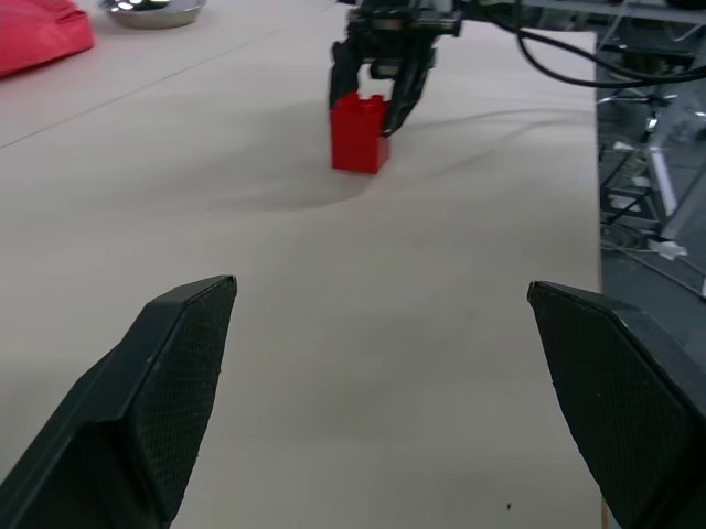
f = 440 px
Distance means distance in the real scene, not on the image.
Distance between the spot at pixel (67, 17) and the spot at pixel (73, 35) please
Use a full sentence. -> Measured point to point, the spot at pixel (67, 17) and the spot at pixel (73, 35) are 3 centimeters apart.
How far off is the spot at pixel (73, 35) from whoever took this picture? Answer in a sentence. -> The distance from the camera to the spot at pixel (73, 35) comes out to 47 centimeters.
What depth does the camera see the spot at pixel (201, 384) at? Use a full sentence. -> From the viewpoint of this photo, the spot at pixel (201, 384) is 8 centimeters away.
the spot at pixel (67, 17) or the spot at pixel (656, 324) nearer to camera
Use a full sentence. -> Looking at the spot at pixel (67, 17) and the spot at pixel (656, 324), the camera sits closer to the spot at pixel (656, 324).
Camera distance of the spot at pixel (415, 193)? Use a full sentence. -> Along the camera's viewing axis, the spot at pixel (415, 193) is 28 centimeters out.
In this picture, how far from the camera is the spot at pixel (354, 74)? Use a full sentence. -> Looking through the camera, the spot at pixel (354, 74) is about 30 centimeters away.
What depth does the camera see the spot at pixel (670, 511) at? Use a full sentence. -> The spot at pixel (670, 511) lies at roughly 6 centimeters from the camera.
